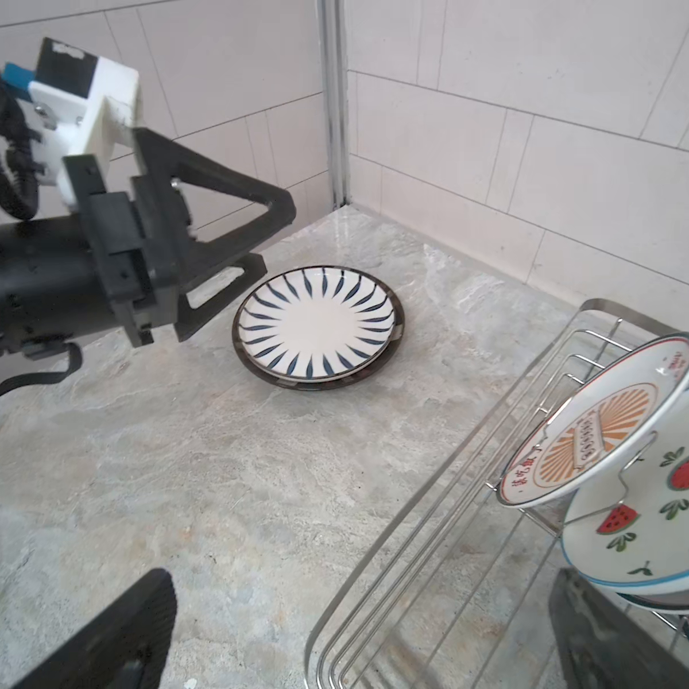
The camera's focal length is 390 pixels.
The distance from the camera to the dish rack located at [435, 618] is 12.4 in.
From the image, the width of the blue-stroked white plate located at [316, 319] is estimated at 8.1 in.
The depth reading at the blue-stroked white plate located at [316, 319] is 20.3 in.
